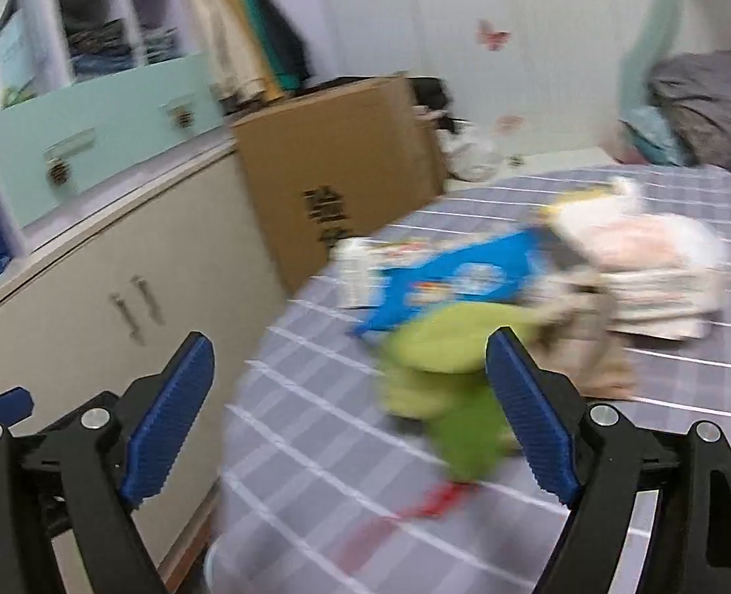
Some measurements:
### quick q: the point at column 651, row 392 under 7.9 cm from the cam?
No.

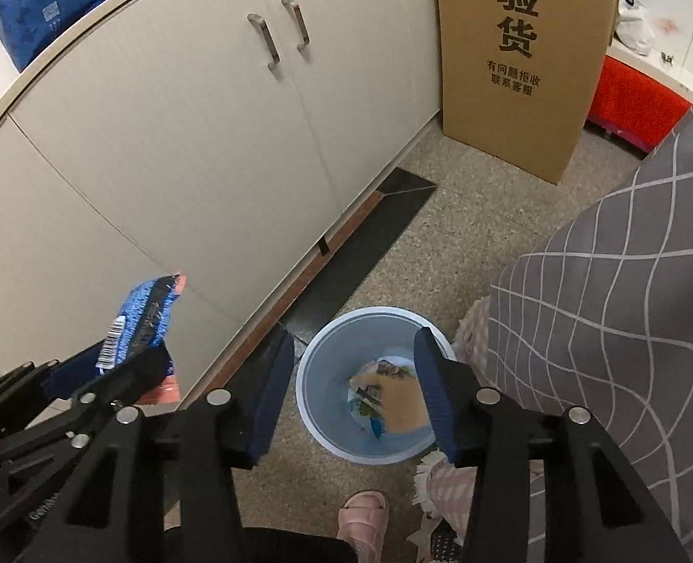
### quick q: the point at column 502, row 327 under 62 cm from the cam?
Yes.

